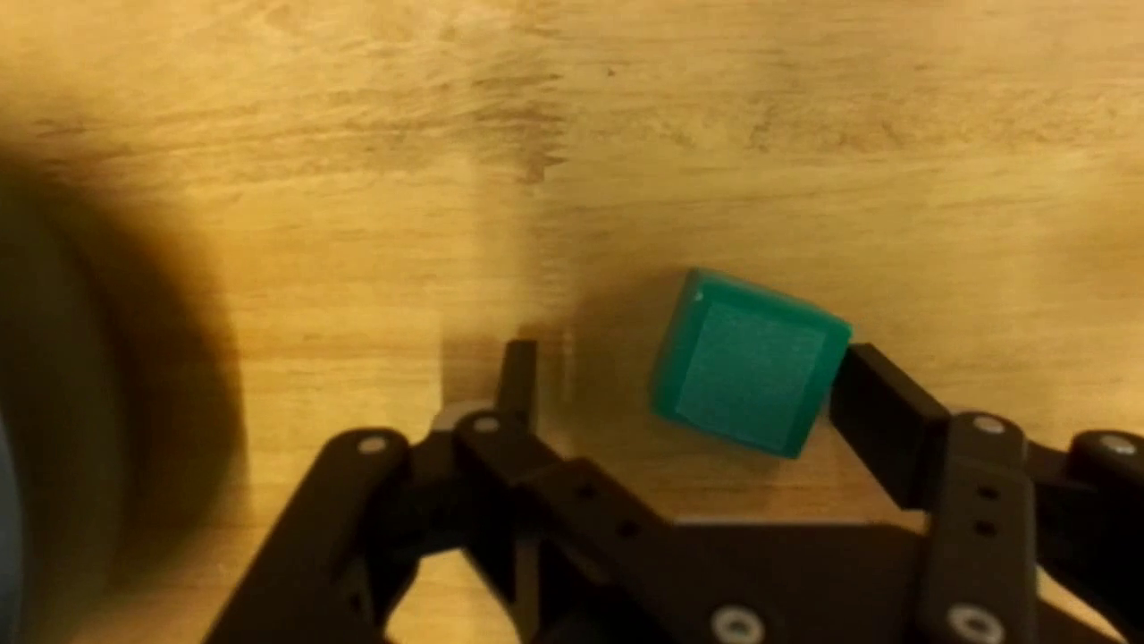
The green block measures 35 mm across.
